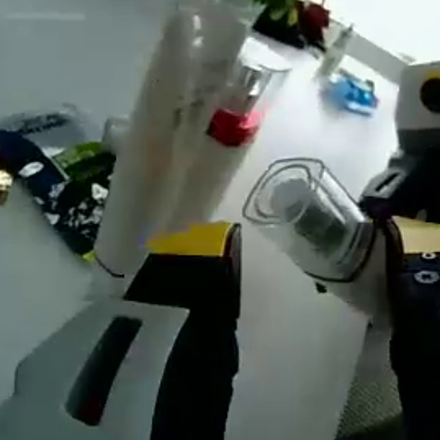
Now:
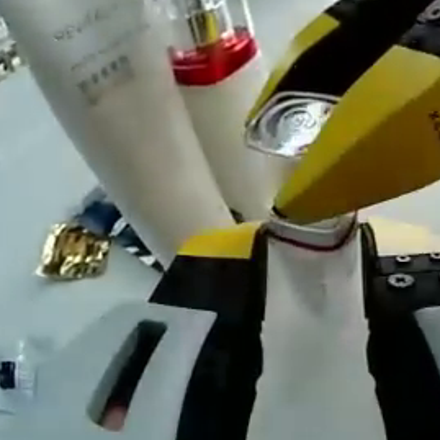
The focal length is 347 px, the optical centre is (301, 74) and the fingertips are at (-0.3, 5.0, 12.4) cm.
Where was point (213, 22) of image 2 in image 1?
[250, 104]
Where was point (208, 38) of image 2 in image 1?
[239, 112]
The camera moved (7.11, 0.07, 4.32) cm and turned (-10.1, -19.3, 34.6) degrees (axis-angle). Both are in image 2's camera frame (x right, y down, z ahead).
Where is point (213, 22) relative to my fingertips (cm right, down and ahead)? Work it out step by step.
Match in image 1: (250, 104)
Lens distortion: small
Corrected for the turn = (250, 104) rotated by (10.1, 19.3, -34.6) degrees = (369, 35)
Parallax in x = 369 − 213 = 156 px
Pixels from centre = 369 − 301 = 68 px
Depth = (focal length × move right − pixels from centre × move ahead) ÷ parallax = (347 × 7.11 − 68 × 4.32) ÷ 156 = (2467.17 − 293.76) ÷ 156 = 2173.41 ÷ 156 = 13.9 cm
Right of the camera ≈ -3.7 cm
Down from the camera ≈ -2.2 cm
Offset = (right, down, depth) − fingertips = (-3.7, -2.2, 13.9) − (-0.3, 5.0, 12.4) = (-3.4, -7.2, 1.5) cm
Is that point where the fingertips would close? no
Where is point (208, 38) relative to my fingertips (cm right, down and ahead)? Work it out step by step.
Match in image 1: (239, 112)
Lens distortion: small
Corrected for the turn = (239, 112) rotated by (10.1, 19.3, -34.6) degrees = (365, 48)
Parallax in x = 365 − 208 = 157 px
Pixels from centre = 365 − 301 = 64 px
Depth = (focal length × move right − pixels from centre × move ahead) ÷ parallax = (347 × 7.11 − 64 × 4.32) ÷ 157 = (2467.17 − 276.48) ÷ 157 = 2190.69 ÷ 157 = 14.0 cm
Right of the camera = (x − centre x) × depth ÷ focal length = (208 − 301) × 14.0 ÷ 347 = -3.8 cm
Down from the camera = (y − centre y) × depth ÷ focal length = (38 − 74) × 14.0 ÷ 347 = -1.5 cm
Offset = (right, down, depth) − fingertips = (-3.8, -1.5, 14.0) − (-0.3, 5.0, 12.4) = (-3.5, -6.5, 1.6) cm
Is that point where the fingertips would close? no
